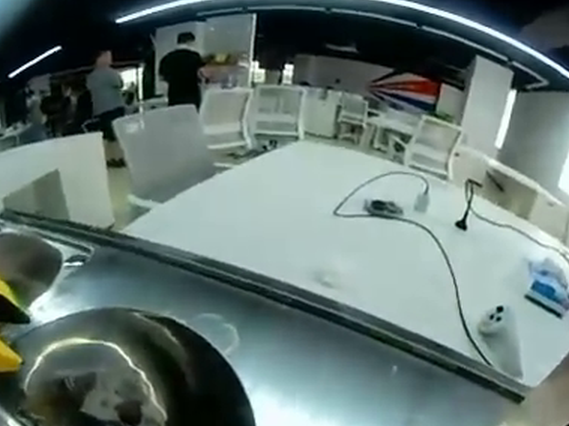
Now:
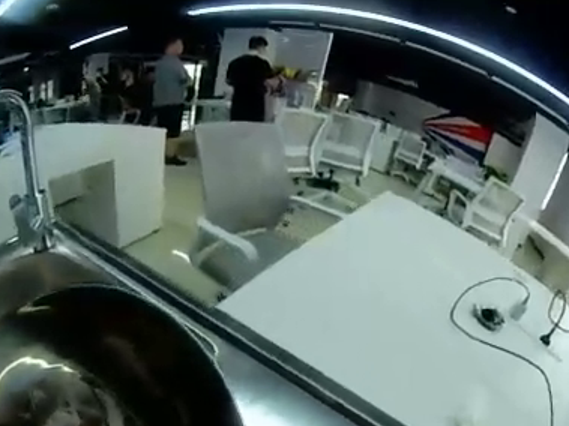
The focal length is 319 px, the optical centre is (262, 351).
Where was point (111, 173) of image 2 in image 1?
[58, 182]
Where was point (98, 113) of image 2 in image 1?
[45, 133]
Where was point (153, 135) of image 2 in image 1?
[91, 140]
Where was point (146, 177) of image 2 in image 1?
[91, 181]
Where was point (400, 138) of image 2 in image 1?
[341, 101]
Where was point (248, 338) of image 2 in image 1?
[113, 238]
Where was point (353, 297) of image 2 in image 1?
[229, 210]
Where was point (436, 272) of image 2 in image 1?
[329, 185]
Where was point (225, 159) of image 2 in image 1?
[144, 143]
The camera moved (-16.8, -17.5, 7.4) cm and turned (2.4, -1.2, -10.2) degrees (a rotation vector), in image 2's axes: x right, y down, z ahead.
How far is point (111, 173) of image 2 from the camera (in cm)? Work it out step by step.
Same point in image 1: (58, 182)
Lens distortion: too large to triangulate
Depth by eye ≈ 143.6 cm
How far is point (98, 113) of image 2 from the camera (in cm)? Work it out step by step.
Same point in image 1: (45, 133)
Lens distortion: too large to triangulate
Depth by eye ≈ 342.2 cm
